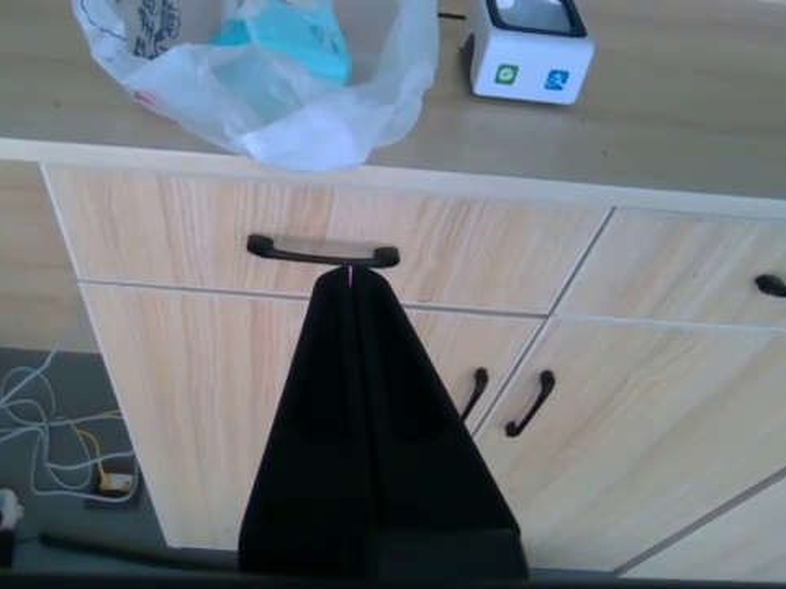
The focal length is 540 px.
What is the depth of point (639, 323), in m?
0.484
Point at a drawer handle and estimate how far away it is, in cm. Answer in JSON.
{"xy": [514, 427], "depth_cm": 62.6}
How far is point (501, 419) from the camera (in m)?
0.626
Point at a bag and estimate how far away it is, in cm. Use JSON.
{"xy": [303, 121], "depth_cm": 30.6}
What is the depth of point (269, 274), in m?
0.490
